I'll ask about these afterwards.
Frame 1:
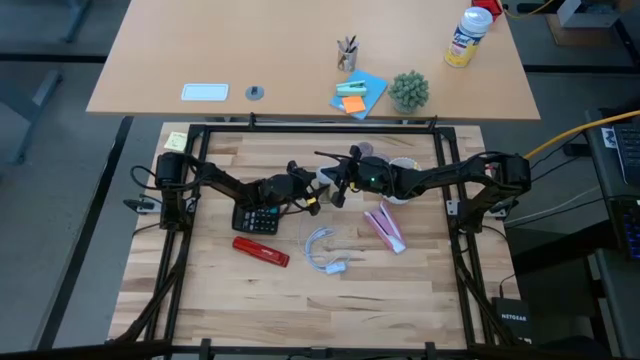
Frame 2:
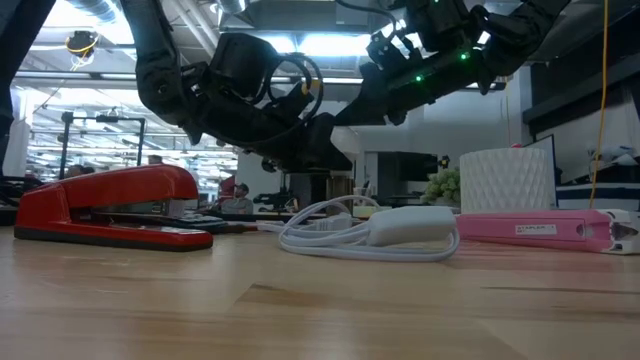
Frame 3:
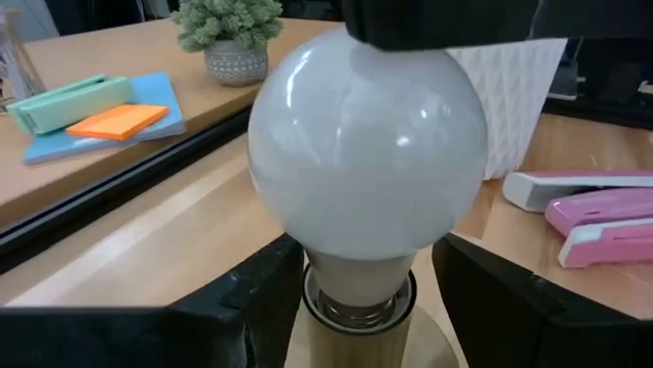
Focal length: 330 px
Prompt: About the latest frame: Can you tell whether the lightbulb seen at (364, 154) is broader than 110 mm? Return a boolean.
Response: False

